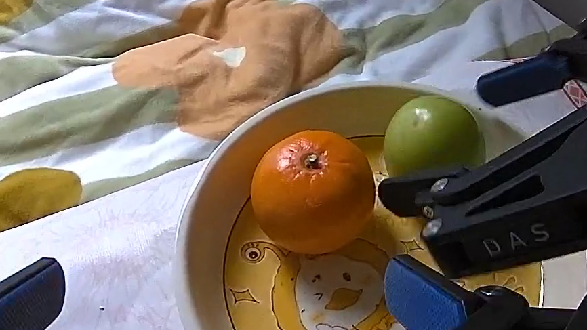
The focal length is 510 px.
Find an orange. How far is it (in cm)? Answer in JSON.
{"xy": [312, 186], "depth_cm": 21.9}
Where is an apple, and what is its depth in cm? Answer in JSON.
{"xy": [433, 131], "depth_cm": 22.6}
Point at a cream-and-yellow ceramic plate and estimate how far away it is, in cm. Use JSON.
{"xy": [278, 323], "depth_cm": 22.2}
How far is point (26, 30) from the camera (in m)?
0.690
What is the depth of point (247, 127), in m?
0.261
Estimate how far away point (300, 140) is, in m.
0.235
